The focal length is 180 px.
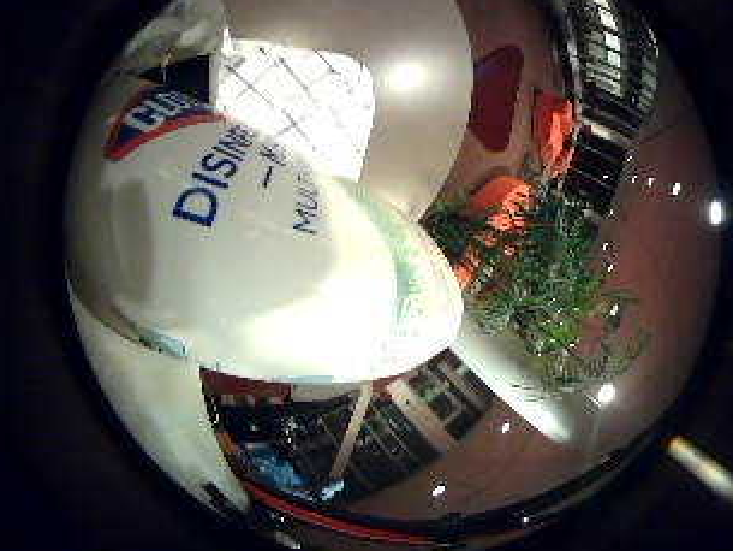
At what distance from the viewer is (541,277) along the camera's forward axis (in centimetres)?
52.2

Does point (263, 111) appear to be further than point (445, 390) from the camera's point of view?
No

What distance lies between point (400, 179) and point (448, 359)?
5562 millimetres

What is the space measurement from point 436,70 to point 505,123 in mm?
503

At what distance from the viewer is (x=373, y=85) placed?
216 millimetres

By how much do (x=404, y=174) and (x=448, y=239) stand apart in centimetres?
86.5

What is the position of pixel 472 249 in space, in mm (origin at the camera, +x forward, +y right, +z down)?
(1033, 674, -145)

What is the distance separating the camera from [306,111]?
190mm

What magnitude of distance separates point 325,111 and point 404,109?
0.637 ft

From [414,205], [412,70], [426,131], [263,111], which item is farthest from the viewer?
[414,205]

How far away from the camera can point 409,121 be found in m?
0.30

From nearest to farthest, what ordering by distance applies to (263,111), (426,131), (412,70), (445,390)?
(263,111), (412,70), (426,131), (445,390)

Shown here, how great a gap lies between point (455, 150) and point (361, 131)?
338 mm

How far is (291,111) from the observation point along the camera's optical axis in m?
0.18

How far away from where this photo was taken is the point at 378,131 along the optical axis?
0.29 meters

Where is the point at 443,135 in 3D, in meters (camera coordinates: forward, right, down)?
(0.356, 0.200, -0.362)

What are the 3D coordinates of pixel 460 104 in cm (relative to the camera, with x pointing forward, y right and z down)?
(30.2, 24.7, -44.9)

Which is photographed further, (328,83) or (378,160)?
(378,160)

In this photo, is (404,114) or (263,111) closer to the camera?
(263,111)

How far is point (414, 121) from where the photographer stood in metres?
0.30

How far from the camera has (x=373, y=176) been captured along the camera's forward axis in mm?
358

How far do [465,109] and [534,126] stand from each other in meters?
4.12

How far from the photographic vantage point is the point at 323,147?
0.801 ft
